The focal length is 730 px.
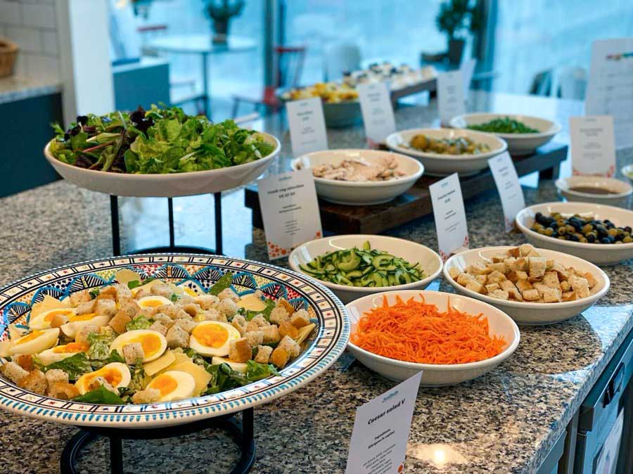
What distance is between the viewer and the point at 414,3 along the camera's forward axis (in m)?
6.24

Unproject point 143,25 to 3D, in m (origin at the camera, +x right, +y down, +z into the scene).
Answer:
(-1.62, -1.98, 6.86)

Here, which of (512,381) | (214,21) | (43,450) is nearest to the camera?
(43,450)

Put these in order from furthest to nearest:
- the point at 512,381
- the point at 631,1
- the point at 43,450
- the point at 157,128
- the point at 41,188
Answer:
the point at 631,1, the point at 41,188, the point at 157,128, the point at 512,381, the point at 43,450

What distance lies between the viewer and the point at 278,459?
96 cm

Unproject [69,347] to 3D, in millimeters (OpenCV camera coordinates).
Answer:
(-308, 137, 914)

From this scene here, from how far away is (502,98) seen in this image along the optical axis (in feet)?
11.5

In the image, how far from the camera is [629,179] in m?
2.25

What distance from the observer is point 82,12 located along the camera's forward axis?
3.32 m

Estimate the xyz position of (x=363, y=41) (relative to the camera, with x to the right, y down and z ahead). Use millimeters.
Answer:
(421, -1758, 6594)

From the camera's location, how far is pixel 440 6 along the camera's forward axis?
5672mm

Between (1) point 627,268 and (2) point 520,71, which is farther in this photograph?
(2) point 520,71

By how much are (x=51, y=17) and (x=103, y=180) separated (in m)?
2.39

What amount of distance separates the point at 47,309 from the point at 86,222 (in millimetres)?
865

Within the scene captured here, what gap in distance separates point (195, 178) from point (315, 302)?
0.37 meters

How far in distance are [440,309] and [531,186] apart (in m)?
1.13

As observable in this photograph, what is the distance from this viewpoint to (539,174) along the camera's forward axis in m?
2.31

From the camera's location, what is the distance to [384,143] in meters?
2.33

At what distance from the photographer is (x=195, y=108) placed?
670 cm

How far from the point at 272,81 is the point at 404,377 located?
6233mm

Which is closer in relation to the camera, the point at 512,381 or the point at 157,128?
the point at 512,381

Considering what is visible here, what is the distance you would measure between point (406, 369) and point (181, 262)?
38cm

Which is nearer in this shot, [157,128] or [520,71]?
[157,128]
